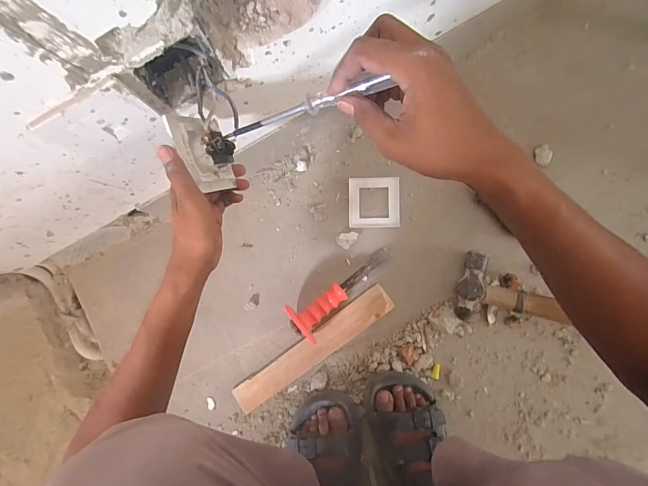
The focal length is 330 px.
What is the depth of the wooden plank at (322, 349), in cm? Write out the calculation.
Edges: (238, 404), (387, 295)
Physical span parallel to the image plane ≈ 31.7 cm
Span in the image = √((387 - 238)² + (404 - 295)²) = 185 px
Distance from the camera = focal length · physical span / span in the image = 330 · 31.7 / 185 = 56.5 cm
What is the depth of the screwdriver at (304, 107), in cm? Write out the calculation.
Edges: (226, 134), (391, 78)
Physical span parallel to the image plane ≈ 15.8 cm
Span in the image = √((391 - 226)² + (134 - 78)²) = 174 px
Distance from the camera = focal length · physical span / span in the image = 330 · 15.8 / 174 = 30.0 cm
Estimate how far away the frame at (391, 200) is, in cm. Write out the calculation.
Edges: (348, 203), (399, 203)
Physical span parallel to the image plane ≈ 8.9 cm
Span in the image = 399 - 348 = 51 px
Distance from the camera = focal length · physical span / span in the image = 330 · 8.9 / 51 = 57.6 cm
